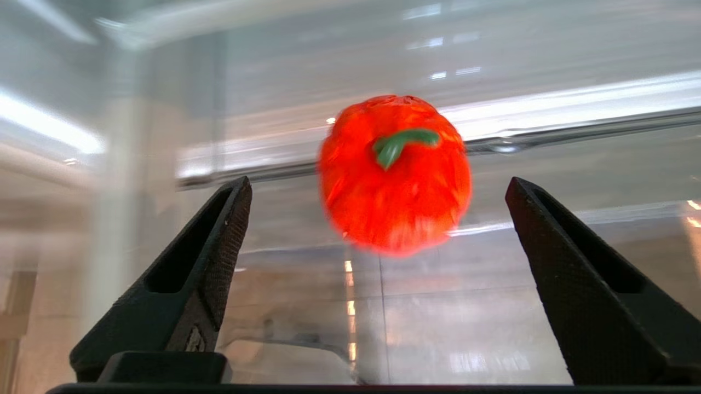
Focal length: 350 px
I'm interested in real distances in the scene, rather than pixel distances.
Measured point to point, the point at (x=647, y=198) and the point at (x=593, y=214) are 35mm apart.
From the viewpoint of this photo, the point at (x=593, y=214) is 241mm away.
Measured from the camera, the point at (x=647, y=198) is 236mm away.
